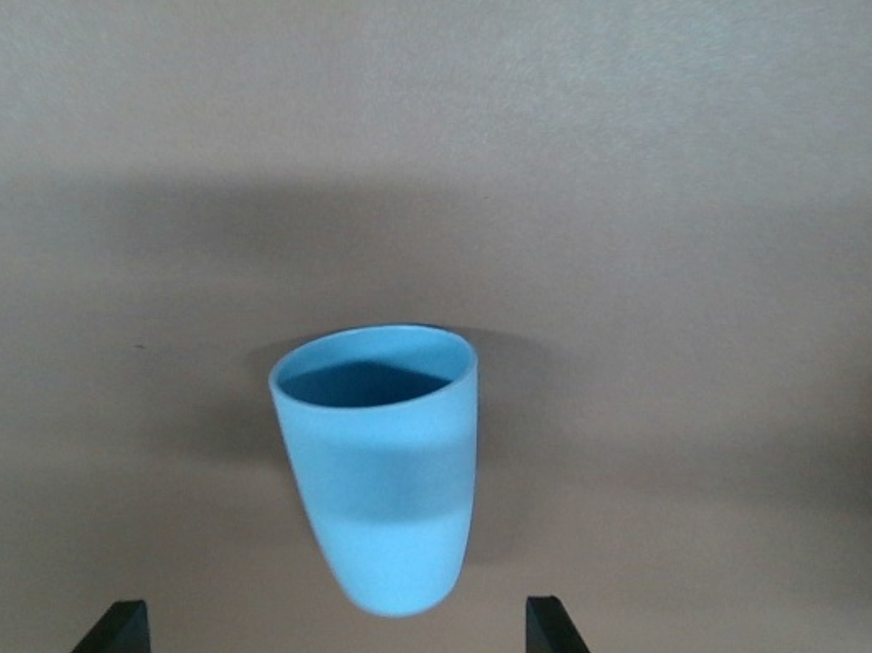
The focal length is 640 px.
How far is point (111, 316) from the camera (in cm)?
29.4
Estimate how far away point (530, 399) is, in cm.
28.4
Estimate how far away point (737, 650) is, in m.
0.32
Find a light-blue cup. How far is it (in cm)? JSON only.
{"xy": [368, 508], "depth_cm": 24.1}
